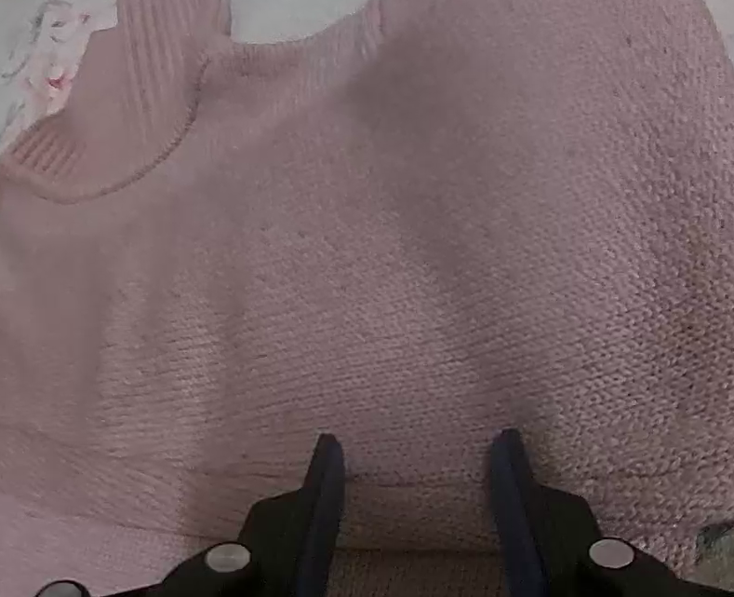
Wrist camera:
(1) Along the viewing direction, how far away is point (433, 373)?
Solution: In camera coordinates, point (433, 373) has a depth of 12.5 centimetres.
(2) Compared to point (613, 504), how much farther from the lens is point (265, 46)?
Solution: Seen from the camera, point (265, 46) lies further off than point (613, 504) by about 11.8 centimetres.
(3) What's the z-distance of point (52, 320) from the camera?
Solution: Point (52, 320) is at a depth of 22.9 centimetres.
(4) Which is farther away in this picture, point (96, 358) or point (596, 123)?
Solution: Of the two, point (96, 358) and point (596, 123), the farther is point (96, 358).
